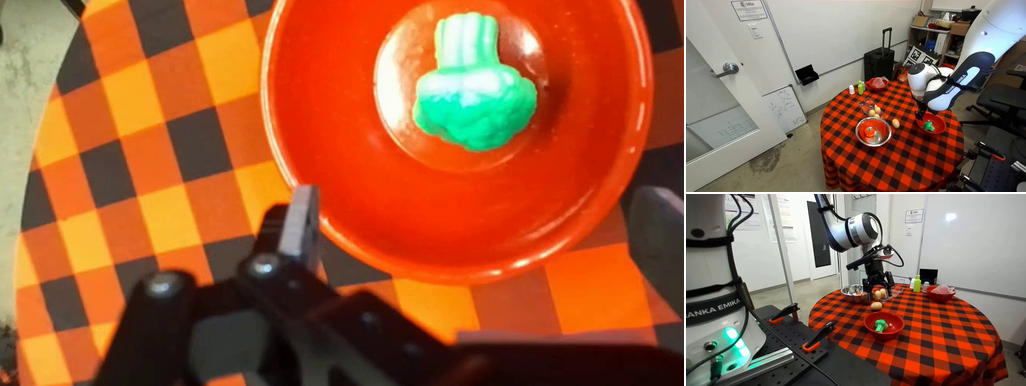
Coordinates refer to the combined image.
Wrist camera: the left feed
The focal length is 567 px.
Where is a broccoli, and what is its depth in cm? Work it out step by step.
Pixel: (473, 88)
Edges: (459, 145), (498, 32)
Size in pixels = √((498 − 459)² + (145 − 32)²) = 120 px
Real size ≈ 5.2 cm
Distance from the camera = focal length × real size ÷ size in pixels = 567 × 5.2 ÷ 120 = 24.6 cm
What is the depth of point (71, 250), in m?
0.417
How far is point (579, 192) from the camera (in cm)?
23.9
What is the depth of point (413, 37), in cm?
27.6
